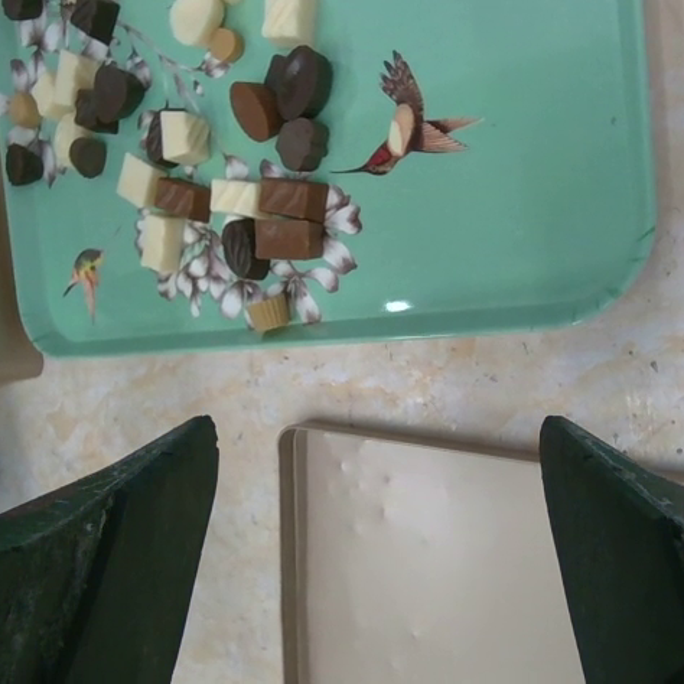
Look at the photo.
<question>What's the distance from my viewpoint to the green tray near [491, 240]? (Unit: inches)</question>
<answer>Roughly 11.4 in</answer>
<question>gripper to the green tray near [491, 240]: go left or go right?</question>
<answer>Right</answer>
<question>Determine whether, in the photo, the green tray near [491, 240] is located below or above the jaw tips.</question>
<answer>Above</answer>
